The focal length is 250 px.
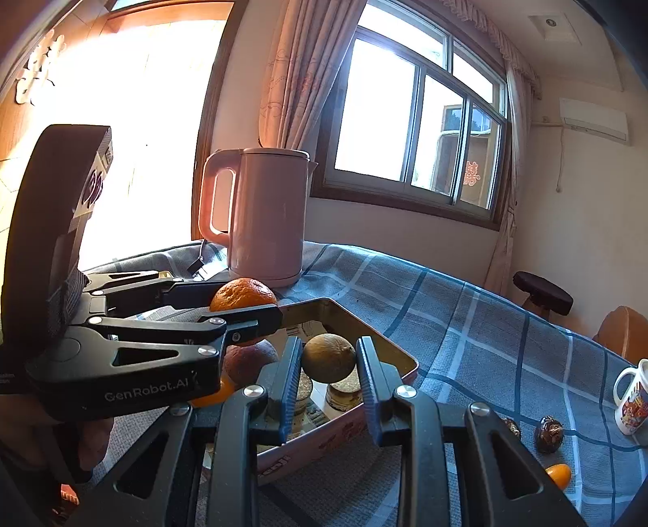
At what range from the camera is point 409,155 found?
4.341 feet

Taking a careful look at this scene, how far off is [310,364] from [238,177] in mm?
353

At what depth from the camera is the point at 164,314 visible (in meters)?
0.270

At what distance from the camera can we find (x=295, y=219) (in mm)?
407

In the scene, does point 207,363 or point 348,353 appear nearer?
point 207,363

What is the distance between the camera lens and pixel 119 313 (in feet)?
0.371

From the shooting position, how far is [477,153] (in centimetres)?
163.4

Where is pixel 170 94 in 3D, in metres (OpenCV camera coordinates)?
(-0.683, -0.807, 0.696)

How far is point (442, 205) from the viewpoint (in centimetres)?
154.7

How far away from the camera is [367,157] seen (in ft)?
4.181

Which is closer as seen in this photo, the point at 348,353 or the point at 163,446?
the point at 163,446

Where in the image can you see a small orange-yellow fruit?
(559, 476)

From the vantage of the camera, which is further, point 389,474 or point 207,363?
point 389,474

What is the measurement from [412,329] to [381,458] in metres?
0.211

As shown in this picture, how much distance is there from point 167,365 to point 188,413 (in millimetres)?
18

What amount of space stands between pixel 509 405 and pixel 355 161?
1.319m

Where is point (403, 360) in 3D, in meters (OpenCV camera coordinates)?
(0.074, 0.079, 0.225)

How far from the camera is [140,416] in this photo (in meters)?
0.141

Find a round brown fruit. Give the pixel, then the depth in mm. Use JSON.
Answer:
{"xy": [329, 358], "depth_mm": 111}
